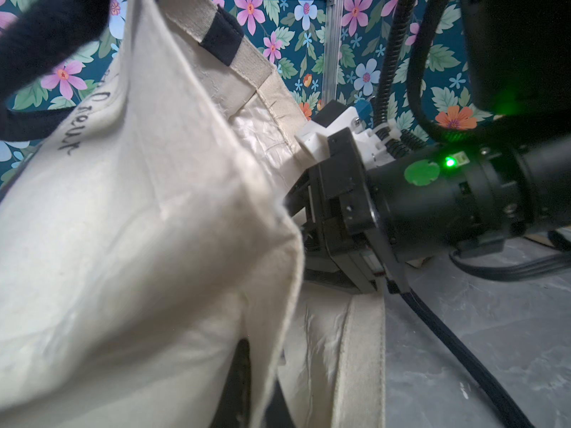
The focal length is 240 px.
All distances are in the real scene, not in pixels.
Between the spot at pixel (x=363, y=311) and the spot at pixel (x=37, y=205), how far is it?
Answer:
roughly 19.4 cm
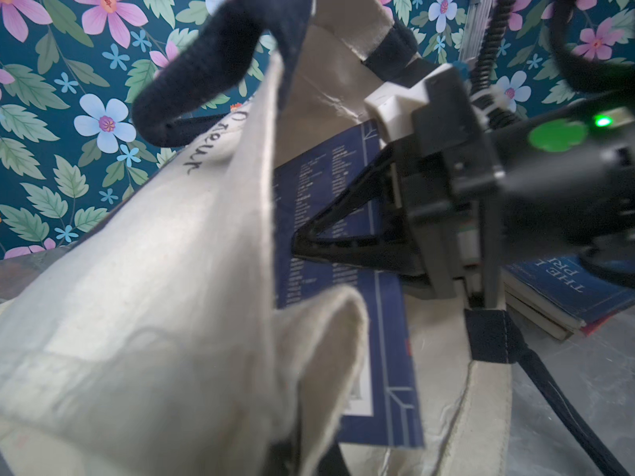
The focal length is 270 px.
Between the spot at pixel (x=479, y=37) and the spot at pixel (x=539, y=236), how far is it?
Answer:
roughly 77.7 cm
